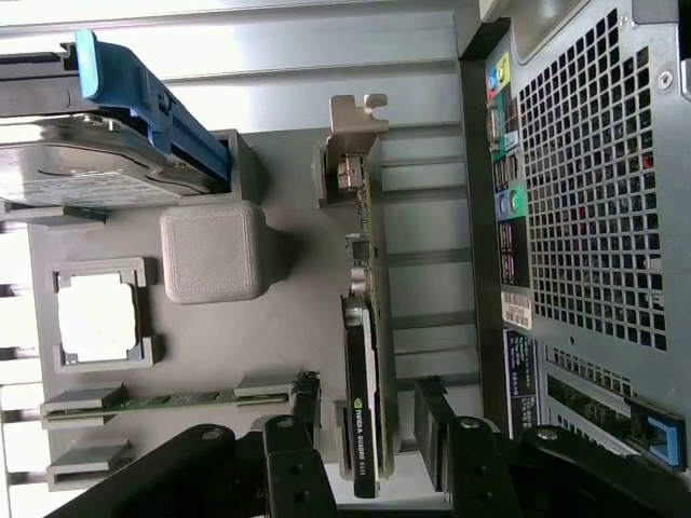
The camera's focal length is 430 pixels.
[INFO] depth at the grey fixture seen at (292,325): 261 mm.
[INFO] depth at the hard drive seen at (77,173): 154 mm.
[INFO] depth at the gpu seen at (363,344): 187 mm.
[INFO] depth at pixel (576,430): 216 mm.
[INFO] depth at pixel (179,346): 258 mm.
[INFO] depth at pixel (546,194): 191 mm.
